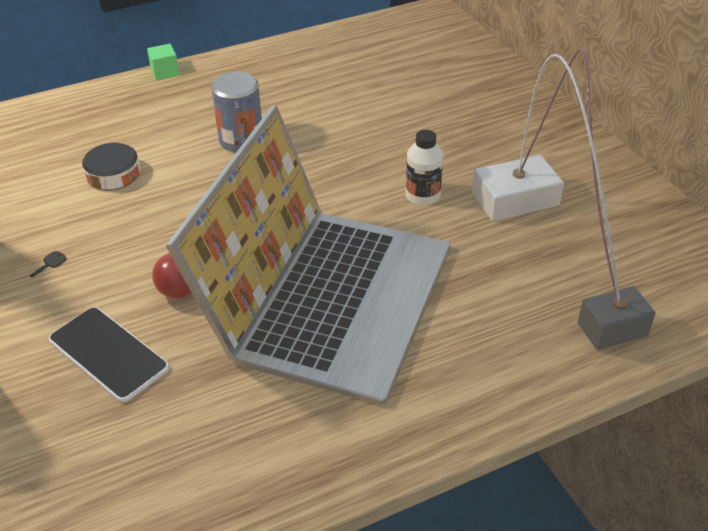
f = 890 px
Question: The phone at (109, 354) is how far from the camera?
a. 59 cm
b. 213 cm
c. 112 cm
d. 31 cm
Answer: c

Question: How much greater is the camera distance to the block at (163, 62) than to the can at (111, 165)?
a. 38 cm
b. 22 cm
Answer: b

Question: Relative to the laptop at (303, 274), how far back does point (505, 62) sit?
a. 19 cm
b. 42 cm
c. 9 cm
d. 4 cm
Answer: b

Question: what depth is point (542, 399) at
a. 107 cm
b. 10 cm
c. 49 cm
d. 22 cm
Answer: a

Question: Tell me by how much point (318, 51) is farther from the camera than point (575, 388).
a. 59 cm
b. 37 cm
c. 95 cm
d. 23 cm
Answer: a

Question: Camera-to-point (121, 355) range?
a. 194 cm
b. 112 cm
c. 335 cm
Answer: b

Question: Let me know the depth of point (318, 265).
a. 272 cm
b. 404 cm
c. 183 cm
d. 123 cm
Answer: d

